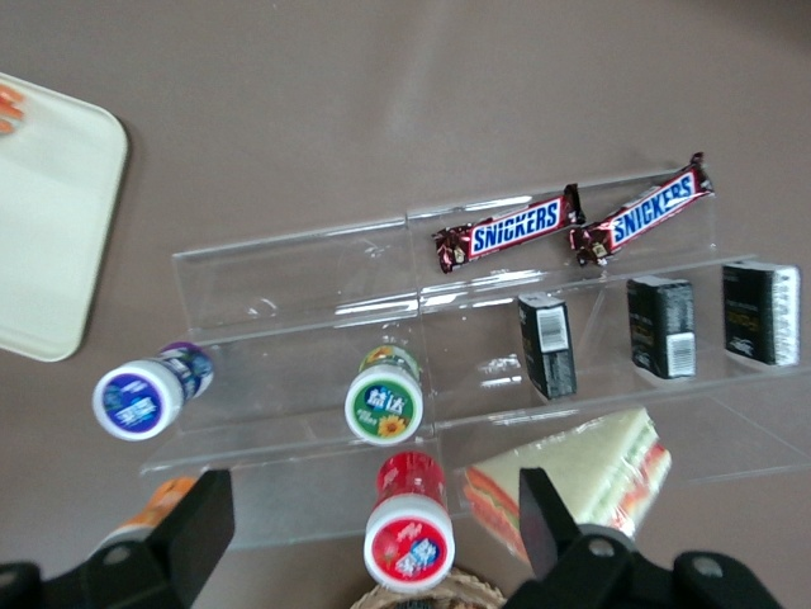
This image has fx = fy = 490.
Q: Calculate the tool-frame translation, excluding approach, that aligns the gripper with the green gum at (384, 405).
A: The gripper should go 1.0cm left and 4.1cm down.
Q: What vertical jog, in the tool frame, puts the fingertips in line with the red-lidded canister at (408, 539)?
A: Move the gripper 10.5cm down.
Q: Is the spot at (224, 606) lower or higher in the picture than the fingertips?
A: The spot at (224, 606) is lower in the picture.
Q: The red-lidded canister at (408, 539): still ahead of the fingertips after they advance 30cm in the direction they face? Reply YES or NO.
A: NO
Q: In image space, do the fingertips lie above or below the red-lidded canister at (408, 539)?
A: In the image, the fingertips are above the red-lidded canister at (408, 539).
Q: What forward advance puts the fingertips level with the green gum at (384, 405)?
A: 18.4cm ahead.
